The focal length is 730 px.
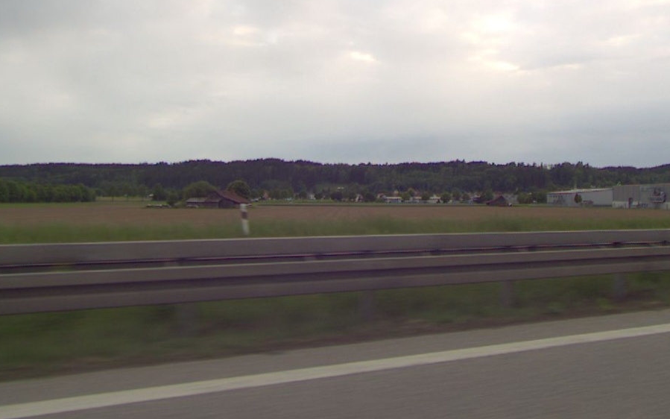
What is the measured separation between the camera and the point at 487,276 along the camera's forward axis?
8254 millimetres

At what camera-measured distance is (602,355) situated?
640cm

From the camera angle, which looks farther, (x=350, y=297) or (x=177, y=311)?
(x=350, y=297)

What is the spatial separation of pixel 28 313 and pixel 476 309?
4744 millimetres

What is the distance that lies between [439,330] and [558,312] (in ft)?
5.72

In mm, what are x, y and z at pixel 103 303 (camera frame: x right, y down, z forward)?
(-1940, 756, 6226)

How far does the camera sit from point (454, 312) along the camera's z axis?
8.08 meters

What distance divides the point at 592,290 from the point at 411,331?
3872 mm

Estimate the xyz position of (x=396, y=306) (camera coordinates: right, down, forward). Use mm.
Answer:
(706, 1048, 8361)

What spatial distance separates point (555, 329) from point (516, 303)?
4.28 feet

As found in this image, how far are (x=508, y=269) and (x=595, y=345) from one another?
5.96 feet

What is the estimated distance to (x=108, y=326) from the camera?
284 inches

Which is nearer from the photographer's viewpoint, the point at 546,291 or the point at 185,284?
the point at 185,284

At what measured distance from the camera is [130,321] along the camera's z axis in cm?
747

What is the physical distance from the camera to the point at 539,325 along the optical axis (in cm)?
771

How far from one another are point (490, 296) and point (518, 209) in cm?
2406

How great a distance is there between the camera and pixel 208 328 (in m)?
7.18

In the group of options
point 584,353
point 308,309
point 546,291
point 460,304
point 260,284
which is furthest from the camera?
point 546,291

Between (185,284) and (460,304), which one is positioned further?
(460,304)

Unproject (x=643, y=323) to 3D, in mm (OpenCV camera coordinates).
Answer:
(3344, 1185, 7911)

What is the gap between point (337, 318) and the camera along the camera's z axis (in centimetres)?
757

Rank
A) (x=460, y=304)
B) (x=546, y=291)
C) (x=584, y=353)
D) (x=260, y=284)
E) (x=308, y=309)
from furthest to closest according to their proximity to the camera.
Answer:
1. (x=546, y=291)
2. (x=460, y=304)
3. (x=308, y=309)
4. (x=260, y=284)
5. (x=584, y=353)

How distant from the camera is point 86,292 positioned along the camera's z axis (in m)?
6.21
